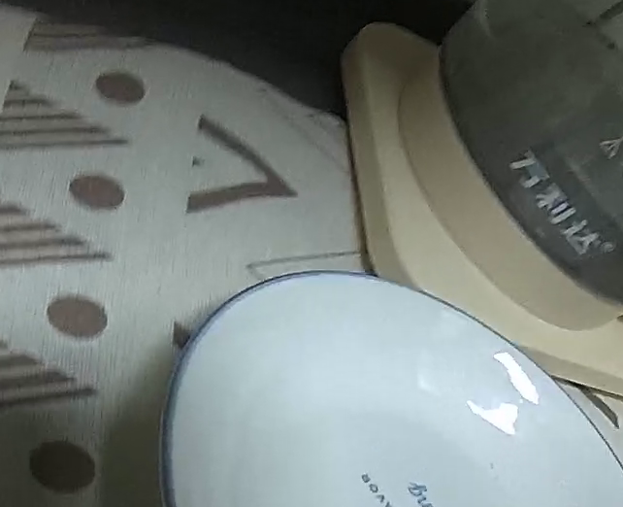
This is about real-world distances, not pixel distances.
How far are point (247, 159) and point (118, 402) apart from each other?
0.108 metres

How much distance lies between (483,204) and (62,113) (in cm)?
15.3

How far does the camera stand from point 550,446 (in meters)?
0.225

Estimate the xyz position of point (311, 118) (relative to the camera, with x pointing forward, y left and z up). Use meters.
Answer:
(0.297, 0.000, 0.056)

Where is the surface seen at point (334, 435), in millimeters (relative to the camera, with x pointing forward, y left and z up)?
(198, -7, -51)

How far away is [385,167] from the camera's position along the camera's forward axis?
0.919 feet

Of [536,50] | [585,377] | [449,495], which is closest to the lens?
[449,495]

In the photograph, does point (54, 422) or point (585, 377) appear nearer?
point (54, 422)

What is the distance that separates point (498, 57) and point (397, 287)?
98 mm

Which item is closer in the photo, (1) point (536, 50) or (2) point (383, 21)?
(1) point (536, 50)

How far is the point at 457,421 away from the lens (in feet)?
0.730

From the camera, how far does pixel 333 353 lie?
20.7 centimetres

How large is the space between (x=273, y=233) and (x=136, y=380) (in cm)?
7.8

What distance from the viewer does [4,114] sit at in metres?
0.226

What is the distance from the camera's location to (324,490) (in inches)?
7.30

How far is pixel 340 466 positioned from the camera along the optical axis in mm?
193

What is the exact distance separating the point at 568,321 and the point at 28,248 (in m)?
0.209

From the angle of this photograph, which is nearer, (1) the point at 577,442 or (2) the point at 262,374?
(2) the point at 262,374

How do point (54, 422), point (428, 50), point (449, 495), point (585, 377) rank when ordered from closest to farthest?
1. point (54, 422)
2. point (449, 495)
3. point (585, 377)
4. point (428, 50)

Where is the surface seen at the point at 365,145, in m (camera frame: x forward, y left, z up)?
(0.290, -0.022, 0.044)

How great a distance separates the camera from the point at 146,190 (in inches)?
9.38

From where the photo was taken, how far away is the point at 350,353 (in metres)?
0.211

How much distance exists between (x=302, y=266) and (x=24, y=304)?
10.0 cm
